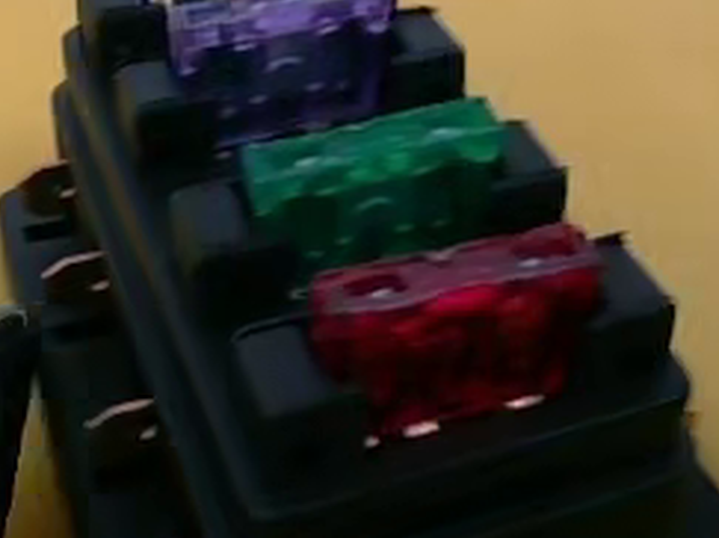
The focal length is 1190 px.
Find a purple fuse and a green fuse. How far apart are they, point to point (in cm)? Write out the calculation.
Purple fuse: pixel (282, 39), depth: about 10.6 cm
Green fuse: pixel (374, 178), depth: about 9.1 cm
Difference across the image: about 1.5 cm
Depth difference = 10.6 - 9.1 = 1.5 cm
Straight-line distance = sqrt(difference across the image^2 + depth difference^2) = sqrt(1.5^2 + 1.5^2) = 2.1 cm
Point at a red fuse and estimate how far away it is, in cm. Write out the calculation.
Pixel: (451, 323)
Edges: (324, 363), (602, 303)
Apparent span = sqrt((602 - 324)^2 + (363 - 303)^2) = 284 px
Actual span: about 2.1 cm
Distance = focal length * actual span / apparent span = 1190 * 2.1 / 284 = 8.8 cm
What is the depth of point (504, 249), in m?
0.09
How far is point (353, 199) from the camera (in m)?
0.09
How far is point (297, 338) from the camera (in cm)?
8.6
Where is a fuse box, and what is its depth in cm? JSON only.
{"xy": [356, 438], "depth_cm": 8.5}
